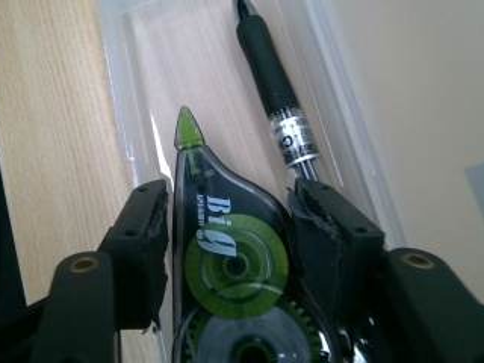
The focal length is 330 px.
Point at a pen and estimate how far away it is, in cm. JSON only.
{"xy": [289, 124], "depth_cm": 11.2}
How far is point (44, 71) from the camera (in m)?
0.15
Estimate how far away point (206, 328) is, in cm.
8.0
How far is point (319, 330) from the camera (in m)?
0.08
